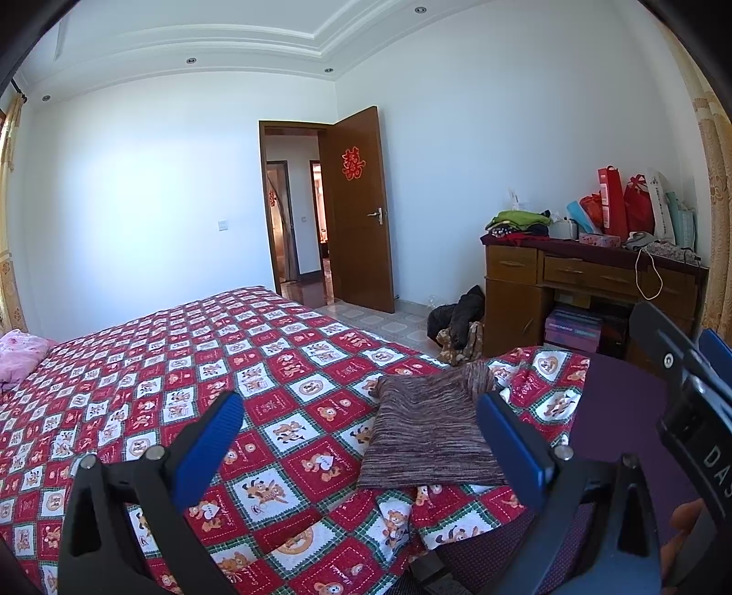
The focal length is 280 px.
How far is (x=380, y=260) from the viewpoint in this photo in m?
2.580

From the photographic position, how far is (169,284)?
79.15 inches

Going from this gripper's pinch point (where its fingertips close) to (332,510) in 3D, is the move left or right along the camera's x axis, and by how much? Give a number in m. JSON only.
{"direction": "left", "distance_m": 0.029}

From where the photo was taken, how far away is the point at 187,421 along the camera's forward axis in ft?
1.472

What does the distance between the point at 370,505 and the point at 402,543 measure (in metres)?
0.063

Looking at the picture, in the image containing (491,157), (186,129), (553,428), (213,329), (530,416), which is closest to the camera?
(553,428)

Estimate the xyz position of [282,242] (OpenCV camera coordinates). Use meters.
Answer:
(-1.191, -1.099, 4.224)

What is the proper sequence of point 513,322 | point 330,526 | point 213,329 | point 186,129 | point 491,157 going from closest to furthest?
1. point 330,526
2. point 213,329
3. point 513,322
4. point 491,157
5. point 186,129

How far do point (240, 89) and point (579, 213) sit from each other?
299.6 centimetres

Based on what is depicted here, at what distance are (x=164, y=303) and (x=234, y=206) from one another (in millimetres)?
1071

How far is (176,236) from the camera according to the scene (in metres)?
1.980

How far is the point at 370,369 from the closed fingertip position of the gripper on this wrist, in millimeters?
472

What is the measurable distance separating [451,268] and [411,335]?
1.996 feet

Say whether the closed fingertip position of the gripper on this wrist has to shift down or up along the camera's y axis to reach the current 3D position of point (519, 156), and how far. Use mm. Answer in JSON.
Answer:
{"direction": "up", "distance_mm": 1006}

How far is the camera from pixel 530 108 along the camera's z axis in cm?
113.1

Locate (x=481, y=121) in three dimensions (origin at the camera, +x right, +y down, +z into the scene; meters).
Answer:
(0.839, -1.300, 1.439)

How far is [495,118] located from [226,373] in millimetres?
2019

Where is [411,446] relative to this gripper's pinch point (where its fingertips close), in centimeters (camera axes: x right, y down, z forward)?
(6.6, 13.3, 18.6)

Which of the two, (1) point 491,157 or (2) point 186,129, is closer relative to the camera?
(1) point 491,157

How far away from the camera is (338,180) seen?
106.41 inches

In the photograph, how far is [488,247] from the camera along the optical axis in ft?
4.085

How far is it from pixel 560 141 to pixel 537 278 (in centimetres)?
91.6

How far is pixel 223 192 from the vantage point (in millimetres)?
2155

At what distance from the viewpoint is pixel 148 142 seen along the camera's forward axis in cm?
157.2

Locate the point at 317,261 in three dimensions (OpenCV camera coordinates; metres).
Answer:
(-0.689, -0.853, 4.625)

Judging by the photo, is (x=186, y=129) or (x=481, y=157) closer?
(x=481, y=157)
